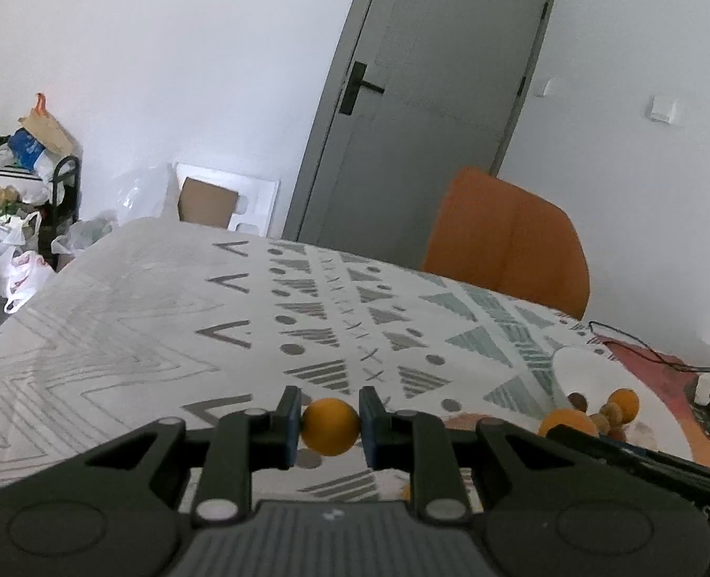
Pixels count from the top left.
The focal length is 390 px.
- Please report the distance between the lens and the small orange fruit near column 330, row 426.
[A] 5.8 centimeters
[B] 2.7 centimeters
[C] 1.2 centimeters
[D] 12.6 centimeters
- D
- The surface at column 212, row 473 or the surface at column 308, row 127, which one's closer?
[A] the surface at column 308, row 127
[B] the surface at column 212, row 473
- B
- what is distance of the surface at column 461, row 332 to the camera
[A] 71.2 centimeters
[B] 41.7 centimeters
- B
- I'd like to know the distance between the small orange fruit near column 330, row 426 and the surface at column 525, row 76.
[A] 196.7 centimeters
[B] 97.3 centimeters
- A
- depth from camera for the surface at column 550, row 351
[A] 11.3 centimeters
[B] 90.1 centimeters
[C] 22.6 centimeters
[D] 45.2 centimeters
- D
